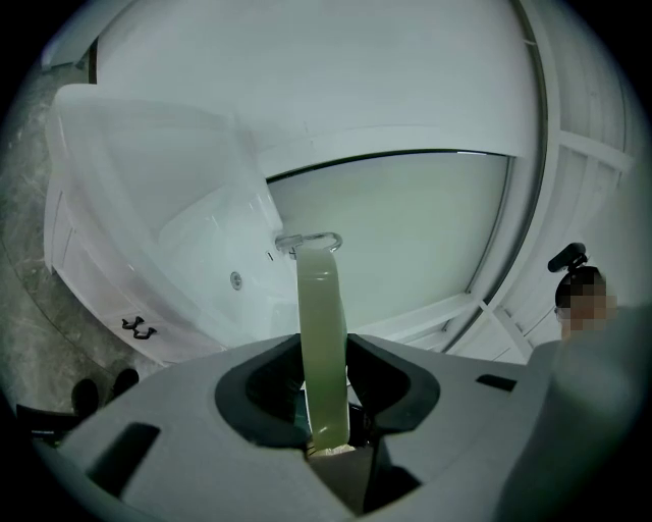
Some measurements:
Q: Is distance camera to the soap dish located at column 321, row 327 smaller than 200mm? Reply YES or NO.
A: YES
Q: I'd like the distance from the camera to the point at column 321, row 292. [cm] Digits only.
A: 8.8
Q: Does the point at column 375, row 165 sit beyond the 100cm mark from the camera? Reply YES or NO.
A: NO
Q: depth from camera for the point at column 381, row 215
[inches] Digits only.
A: 32.6
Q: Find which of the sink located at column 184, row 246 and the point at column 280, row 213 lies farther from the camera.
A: point at column 280, row 213
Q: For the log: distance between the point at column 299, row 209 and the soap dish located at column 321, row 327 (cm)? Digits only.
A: 73.2
